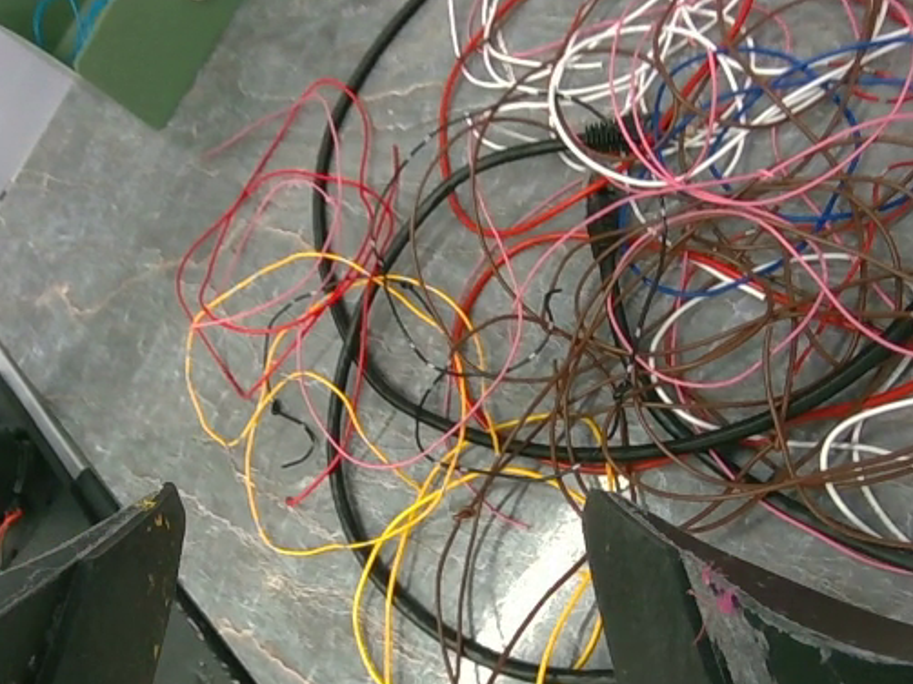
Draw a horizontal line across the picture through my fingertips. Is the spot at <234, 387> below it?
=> no
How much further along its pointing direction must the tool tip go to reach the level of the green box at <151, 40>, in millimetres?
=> 389
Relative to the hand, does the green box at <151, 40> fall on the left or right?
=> left
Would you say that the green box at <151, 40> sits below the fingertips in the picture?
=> no
